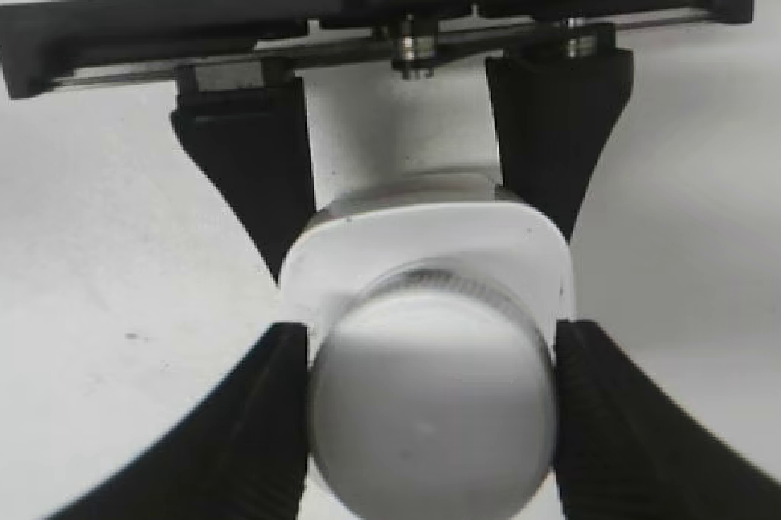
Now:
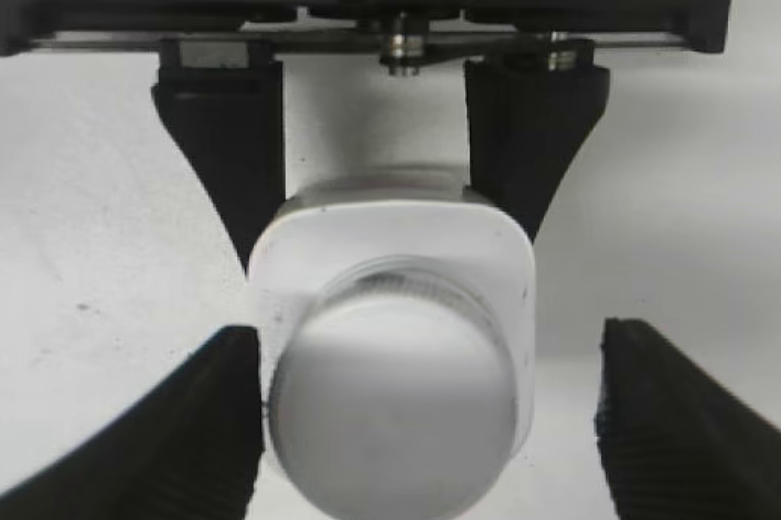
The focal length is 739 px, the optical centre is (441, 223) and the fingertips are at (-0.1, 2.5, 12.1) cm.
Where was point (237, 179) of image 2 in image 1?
[264, 197]
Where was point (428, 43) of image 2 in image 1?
[440, 43]
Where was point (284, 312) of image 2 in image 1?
[318, 324]
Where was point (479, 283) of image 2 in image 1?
[513, 281]
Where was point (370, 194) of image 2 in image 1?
[397, 200]
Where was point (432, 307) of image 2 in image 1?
[467, 305]
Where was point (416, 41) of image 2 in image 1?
[426, 42]
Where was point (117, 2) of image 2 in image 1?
[128, 33]
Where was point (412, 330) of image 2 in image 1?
[447, 328]
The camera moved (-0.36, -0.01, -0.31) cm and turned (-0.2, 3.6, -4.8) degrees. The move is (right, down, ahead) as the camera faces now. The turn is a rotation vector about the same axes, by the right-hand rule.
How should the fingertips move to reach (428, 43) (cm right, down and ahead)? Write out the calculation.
In image 1: (440, 43)
Lens distortion: small
Without the rotation = (440, 43) rotated by (0.2, -3.6, 4.8) degrees = (409, 39)
Parallax in x = 409 - 428 = -19 px
Pixels from centre = 409 - 441 = -32 px
Depth = (focal length × move right - pixels from centre × move ahead) / parallax = (739 × (-0.36) - (-32) × (-0.31)) / (-19) = (-266.04 - 9.92) / (-19) = -275.96 / (-19) = 14.5 cm
Right of the camera = (x - centre x) × depth / focal length = (428 - 441) × 14.5 / 739 = -0.3 cm
Down from the camera = (y - centre y) × depth / focal length = (43 - 223) × 14.5 / 739 = -3.5 cm
From the fingertips = (right, down, depth) - fingertips = (-0.3, -3.5, 14.5) - (-0.1, 2.5, 12.1) = (-0.2, -6.0, 2.4) cm
Would closing now pinch that exact spot? no
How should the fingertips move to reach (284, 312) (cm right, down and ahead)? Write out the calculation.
In image 1: (318, 324)
Lens distortion: small
Without the rotation = (318, 324) rotated by (0.2, -3.6, 4.8) degrees = (262, 310)
Parallax in x = 262 - 284 = -22 px
Pixels from centre = 262 - 441 = -179 px
Depth = (focal length × move right - pixels from centre × move ahead) / parallax = (739 × (-0.36) - (-179) × (-0.31)) / (-22) = (-266.04 - 55.49) / (-22) = -321.53 / (-22) = 14.6 cm
Right of the camera = (x - centre x) × depth / focal length = (284 - 441) × 14.6 / 739 = -3.1 cm
Down from the camera = (y - centre y) × depth / focal length = (312 - 223) × 14.6 / 739 = 1.8 cm
From the fingertips = (right, down, depth) - fingertips = (-3.1, 1.8, 14.6) - (-0.1, 2.5, 12.1) = (-3.0, -0.7, 2.5) cm
Would closing now pinch that exact spot? no
